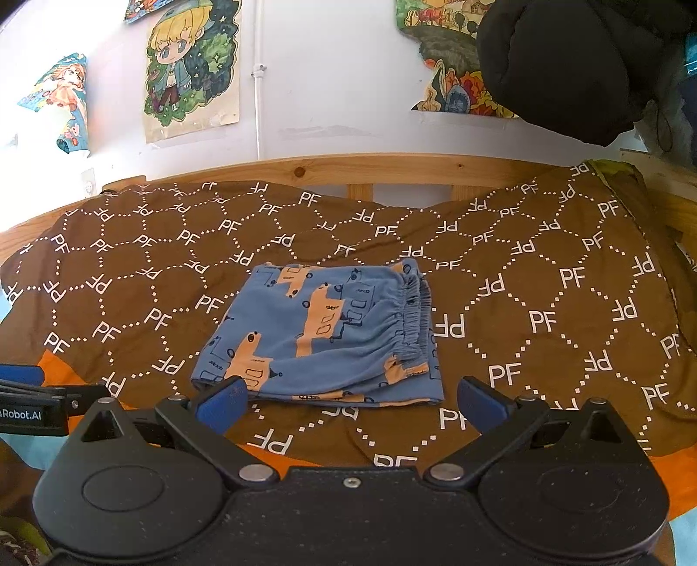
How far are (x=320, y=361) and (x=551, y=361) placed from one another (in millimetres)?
218

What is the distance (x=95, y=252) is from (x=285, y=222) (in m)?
0.301

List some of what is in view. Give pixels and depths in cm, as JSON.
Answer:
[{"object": "brown patterned blanket", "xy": [545, 279], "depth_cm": 31.3}]

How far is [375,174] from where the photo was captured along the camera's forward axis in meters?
0.532

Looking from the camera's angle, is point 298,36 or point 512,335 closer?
point 512,335

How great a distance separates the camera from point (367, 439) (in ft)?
0.793

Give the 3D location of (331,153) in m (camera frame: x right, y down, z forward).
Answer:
(-0.039, -0.258, 0.532)

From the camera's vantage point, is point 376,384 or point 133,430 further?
point 376,384

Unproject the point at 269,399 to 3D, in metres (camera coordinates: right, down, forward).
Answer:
(-0.073, 0.087, 0.269)

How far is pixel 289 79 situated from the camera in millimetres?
519

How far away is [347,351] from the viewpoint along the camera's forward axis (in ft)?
0.939

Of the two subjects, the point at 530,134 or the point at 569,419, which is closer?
the point at 569,419

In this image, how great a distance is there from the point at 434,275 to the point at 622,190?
0.323 meters

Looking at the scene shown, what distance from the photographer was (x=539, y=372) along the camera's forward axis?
261 mm

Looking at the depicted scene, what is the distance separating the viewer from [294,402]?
26.6 centimetres

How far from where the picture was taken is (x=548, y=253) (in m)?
0.331

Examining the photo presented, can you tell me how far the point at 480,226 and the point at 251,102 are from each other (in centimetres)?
49.4

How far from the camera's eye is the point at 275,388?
263 millimetres
